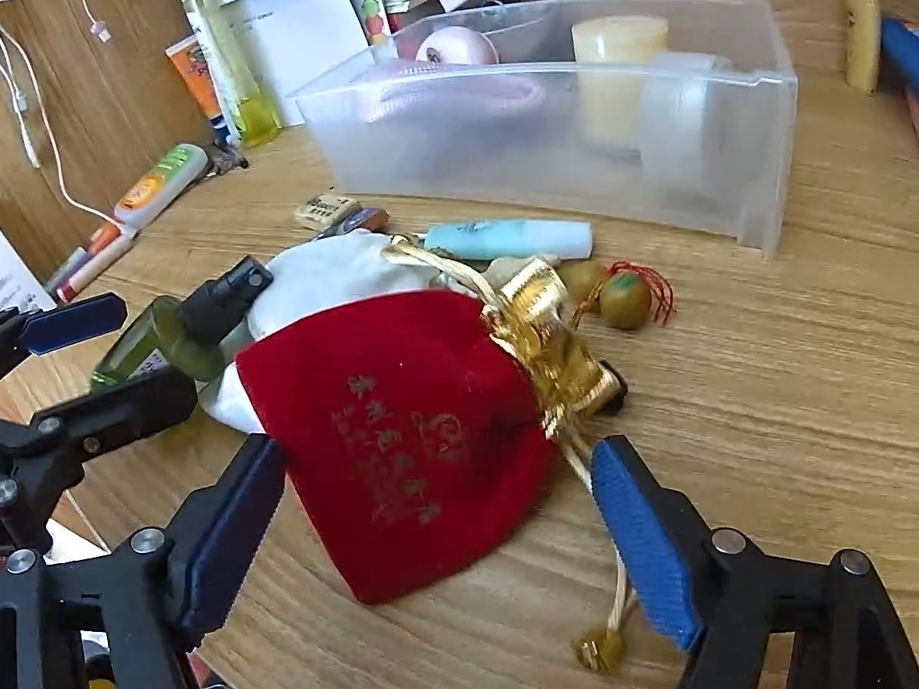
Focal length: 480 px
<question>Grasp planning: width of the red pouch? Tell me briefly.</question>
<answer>It's about 0.062 m across.</answer>
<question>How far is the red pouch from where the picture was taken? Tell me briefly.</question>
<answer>I'd say 0.112 m.</answer>
